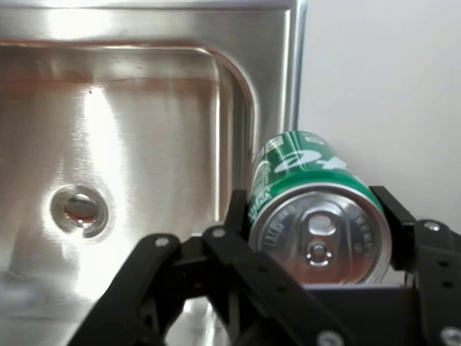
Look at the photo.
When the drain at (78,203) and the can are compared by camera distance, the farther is the drain.
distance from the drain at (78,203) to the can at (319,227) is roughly 13 inches
